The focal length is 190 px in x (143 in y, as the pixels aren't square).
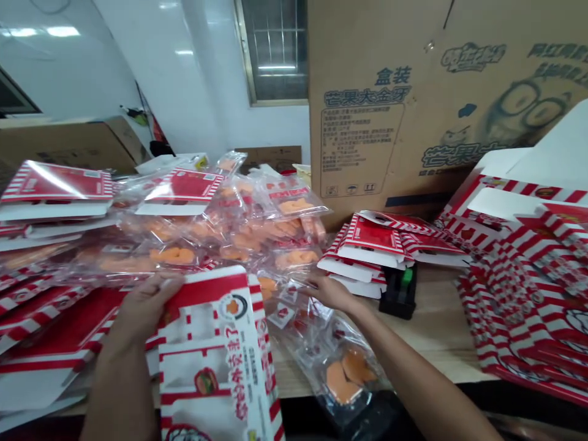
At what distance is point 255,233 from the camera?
49.1 centimetres

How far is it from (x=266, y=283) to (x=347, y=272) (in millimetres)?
189

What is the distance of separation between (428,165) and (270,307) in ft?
2.010

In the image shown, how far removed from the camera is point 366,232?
0.509m

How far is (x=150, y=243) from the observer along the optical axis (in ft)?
1.359

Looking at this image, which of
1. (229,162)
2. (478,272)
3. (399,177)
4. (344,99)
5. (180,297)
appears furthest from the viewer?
(229,162)

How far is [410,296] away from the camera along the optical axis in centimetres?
39.4

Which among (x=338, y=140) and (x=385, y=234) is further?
(x=385, y=234)

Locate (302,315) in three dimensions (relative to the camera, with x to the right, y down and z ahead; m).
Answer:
(0.016, 0.251, 0.387)

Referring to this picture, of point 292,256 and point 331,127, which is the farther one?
point 292,256

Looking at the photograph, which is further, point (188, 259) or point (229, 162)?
point (229, 162)

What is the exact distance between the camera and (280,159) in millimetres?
1962

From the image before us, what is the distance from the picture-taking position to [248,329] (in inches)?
8.97

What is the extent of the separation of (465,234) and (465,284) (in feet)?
0.551

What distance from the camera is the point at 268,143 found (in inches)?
72.31

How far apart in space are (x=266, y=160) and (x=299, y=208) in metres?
1.649

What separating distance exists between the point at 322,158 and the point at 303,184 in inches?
4.90

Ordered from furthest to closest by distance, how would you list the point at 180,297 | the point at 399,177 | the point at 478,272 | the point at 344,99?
the point at 399,177
the point at 478,272
the point at 344,99
the point at 180,297

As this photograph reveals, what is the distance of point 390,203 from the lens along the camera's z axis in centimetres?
62.2

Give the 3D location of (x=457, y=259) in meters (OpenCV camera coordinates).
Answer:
(0.396, 0.125, 0.472)

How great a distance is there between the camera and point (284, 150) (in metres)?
1.994

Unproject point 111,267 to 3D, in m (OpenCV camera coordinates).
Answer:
(-0.333, 0.115, 0.351)

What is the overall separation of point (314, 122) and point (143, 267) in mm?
525
